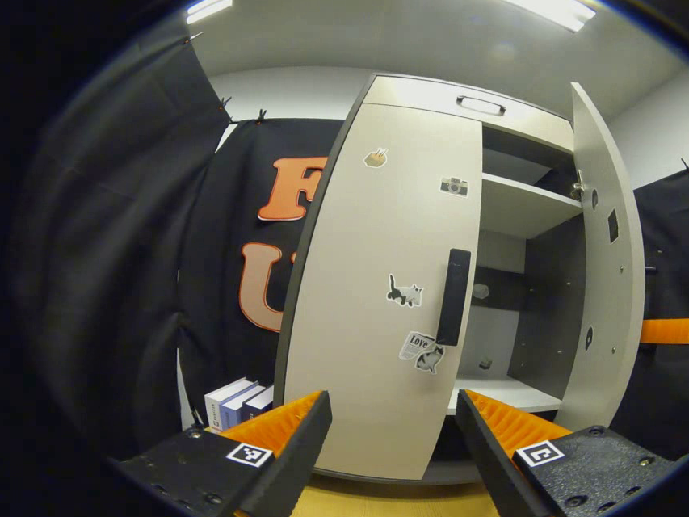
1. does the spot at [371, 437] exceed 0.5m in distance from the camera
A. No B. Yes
A. No
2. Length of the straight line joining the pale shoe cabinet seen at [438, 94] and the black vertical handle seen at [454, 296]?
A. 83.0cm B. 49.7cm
B. 49.7cm
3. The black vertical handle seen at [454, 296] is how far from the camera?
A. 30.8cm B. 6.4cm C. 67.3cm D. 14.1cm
A. 30.8cm
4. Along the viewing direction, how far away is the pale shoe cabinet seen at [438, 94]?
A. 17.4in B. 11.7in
A. 17.4in
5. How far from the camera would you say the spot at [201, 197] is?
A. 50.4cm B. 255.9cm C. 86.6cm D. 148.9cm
C. 86.6cm
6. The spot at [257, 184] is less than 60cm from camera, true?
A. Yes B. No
B. No
